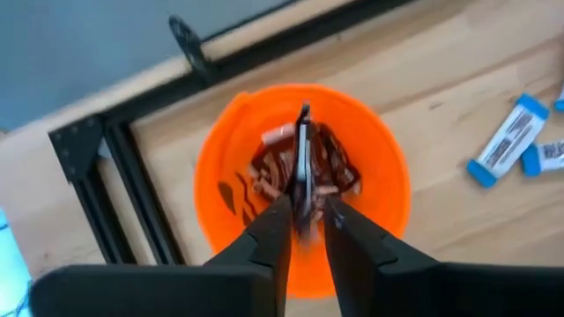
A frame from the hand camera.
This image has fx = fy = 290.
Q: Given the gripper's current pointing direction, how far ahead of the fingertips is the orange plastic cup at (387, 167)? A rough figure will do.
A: 3 inches
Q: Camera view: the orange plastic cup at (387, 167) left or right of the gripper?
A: right
